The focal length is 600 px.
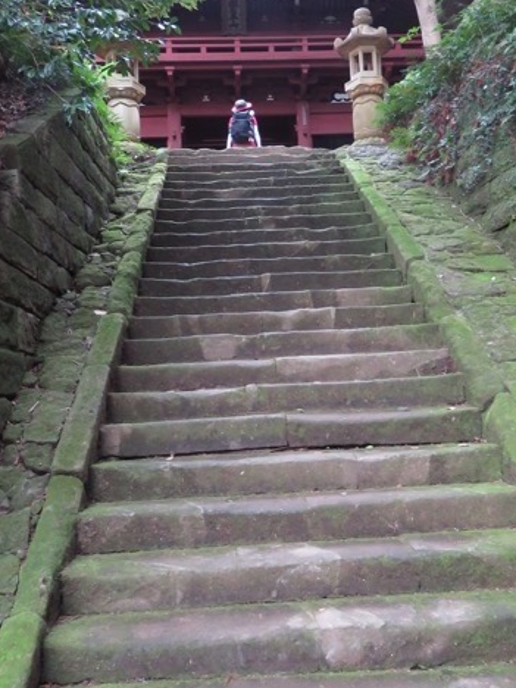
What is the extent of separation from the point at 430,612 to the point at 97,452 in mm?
1719

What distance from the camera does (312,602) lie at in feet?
7.67

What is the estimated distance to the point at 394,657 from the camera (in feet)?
6.98

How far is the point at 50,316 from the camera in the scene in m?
3.81

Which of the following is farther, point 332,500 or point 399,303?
point 399,303

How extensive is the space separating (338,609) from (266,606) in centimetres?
27

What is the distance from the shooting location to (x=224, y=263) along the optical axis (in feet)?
16.1

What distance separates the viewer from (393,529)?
2620 millimetres

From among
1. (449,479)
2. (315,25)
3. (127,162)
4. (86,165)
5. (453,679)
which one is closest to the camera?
(453,679)

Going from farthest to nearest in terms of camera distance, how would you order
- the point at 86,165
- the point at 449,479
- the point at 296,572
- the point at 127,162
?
1. the point at 127,162
2. the point at 86,165
3. the point at 449,479
4. the point at 296,572

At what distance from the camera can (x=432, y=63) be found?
6118 millimetres

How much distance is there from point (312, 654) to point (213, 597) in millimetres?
444

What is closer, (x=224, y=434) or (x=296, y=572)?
(x=296, y=572)

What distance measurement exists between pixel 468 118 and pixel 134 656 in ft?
16.8

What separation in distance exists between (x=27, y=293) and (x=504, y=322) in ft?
9.40

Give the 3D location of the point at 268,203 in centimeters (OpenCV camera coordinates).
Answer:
(11, -143, 611)

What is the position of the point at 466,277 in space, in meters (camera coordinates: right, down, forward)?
(1.48, -0.47, 4.22)

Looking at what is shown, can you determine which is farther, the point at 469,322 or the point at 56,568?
the point at 469,322

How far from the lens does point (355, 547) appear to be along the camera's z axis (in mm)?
2502

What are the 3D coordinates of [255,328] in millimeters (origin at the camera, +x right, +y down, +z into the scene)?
(-17, -107, 4145)

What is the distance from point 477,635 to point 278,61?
13529 mm

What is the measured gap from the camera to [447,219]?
5153 mm

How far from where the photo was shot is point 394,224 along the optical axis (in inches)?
196
